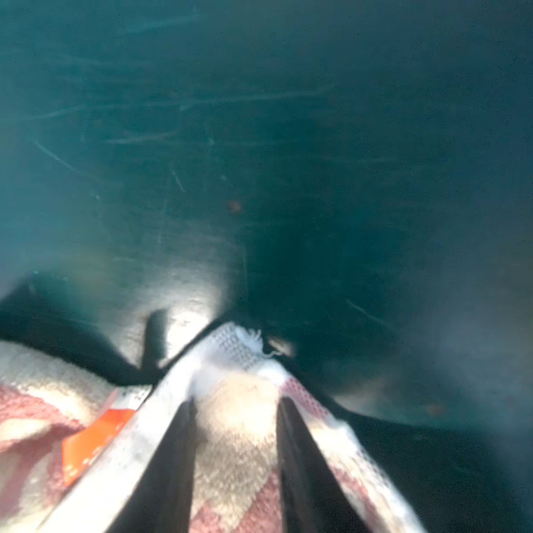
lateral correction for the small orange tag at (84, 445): left
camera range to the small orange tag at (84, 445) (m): 0.093
